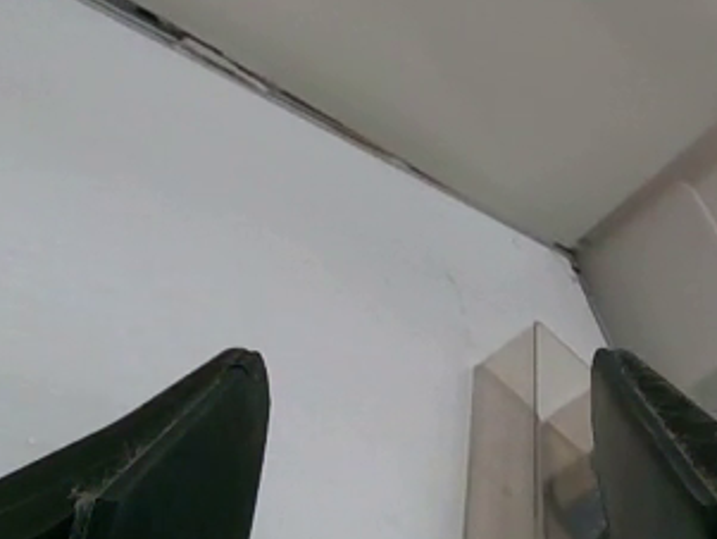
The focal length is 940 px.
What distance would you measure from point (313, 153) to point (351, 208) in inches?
2.09

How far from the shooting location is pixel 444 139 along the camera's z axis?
891 millimetres

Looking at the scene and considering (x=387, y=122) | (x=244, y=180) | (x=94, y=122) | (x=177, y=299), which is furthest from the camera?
(x=387, y=122)

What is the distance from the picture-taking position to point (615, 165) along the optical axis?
3.255 ft

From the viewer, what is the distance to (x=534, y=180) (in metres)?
0.970

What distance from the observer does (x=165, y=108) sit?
2.081 feet

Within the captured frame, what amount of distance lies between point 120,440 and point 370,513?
442 millimetres

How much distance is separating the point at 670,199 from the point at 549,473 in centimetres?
47.2

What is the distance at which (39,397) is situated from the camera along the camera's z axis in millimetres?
422

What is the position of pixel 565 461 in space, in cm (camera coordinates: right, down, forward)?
(15.7, 14.5, 69.3)

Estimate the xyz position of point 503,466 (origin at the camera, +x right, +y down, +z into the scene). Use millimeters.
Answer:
(104, 139, 656)

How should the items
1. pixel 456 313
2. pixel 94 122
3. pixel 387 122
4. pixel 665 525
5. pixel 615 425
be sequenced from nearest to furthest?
1. pixel 665 525
2. pixel 615 425
3. pixel 94 122
4. pixel 456 313
5. pixel 387 122

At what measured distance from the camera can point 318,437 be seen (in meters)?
0.537

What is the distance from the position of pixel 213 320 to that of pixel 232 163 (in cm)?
15.4

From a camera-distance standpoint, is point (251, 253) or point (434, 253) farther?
point (434, 253)

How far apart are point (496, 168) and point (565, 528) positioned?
0.405 m

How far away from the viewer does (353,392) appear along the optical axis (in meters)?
0.590

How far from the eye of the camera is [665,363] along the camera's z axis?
989 mm

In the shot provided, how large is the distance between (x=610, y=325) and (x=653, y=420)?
98.4 centimetres

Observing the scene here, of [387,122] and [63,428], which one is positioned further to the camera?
[387,122]

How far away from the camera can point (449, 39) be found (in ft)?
2.623

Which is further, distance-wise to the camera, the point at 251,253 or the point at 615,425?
the point at 251,253

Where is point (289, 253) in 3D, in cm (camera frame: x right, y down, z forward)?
(-4.5, -1.0, 63.2)
